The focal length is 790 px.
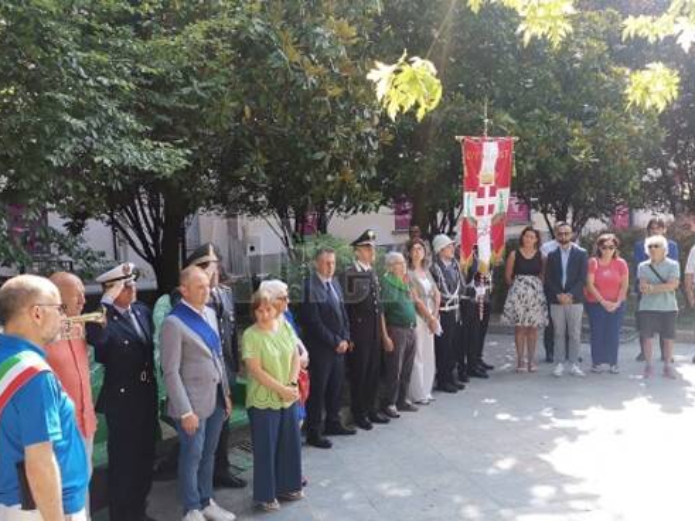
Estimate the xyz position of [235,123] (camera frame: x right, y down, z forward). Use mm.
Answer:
(-1155, -1411, 8165)

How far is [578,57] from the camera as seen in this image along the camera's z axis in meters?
11.6

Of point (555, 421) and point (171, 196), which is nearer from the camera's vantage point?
point (555, 421)

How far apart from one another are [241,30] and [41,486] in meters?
5.55

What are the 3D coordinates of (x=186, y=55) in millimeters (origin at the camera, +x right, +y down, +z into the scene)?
(-1417, -1796, 6939)

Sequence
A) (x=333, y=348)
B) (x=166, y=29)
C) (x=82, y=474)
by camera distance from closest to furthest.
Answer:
(x=82, y=474) < (x=333, y=348) < (x=166, y=29)

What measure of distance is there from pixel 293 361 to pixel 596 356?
201 inches

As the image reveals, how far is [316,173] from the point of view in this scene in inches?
340

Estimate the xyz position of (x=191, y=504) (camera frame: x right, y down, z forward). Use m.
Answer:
(-0.96, 1.50, 4.86)

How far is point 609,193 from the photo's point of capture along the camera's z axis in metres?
13.9

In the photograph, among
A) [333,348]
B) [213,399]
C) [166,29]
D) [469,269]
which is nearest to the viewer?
[213,399]

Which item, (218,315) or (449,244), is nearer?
(218,315)

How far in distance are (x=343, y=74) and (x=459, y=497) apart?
464 cm

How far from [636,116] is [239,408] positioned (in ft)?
26.8

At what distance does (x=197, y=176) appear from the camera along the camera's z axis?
8931 millimetres

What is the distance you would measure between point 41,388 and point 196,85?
4872 millimetres

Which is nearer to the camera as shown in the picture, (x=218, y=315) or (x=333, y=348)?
(x=218, y=315)

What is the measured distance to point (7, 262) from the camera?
17.6ft

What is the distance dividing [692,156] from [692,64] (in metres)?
2.08

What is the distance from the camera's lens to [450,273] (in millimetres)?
8444

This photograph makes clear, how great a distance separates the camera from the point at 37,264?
6115 millimetres

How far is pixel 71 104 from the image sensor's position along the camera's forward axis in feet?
18.0

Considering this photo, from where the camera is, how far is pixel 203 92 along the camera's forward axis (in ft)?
23.9
